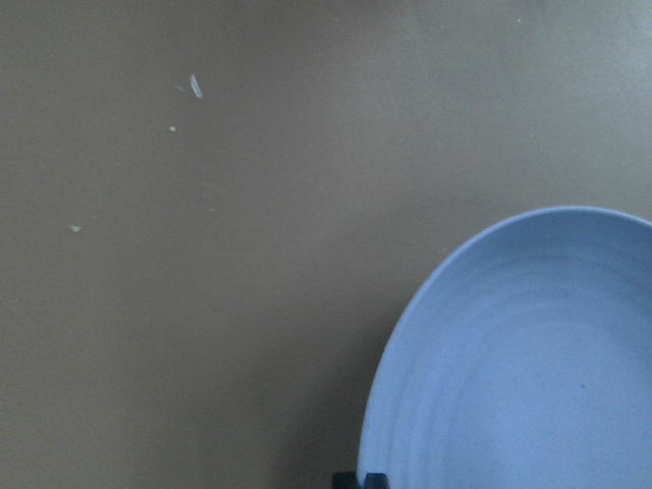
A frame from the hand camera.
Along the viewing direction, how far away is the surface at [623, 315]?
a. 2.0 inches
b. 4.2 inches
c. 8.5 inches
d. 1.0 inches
c
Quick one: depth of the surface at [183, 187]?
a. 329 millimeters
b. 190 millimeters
b
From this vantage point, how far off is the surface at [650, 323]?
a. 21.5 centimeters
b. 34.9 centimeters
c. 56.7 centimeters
a
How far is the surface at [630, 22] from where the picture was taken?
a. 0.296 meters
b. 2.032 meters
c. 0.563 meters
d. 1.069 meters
a
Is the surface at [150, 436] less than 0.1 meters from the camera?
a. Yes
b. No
b
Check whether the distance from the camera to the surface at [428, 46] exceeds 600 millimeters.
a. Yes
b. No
b
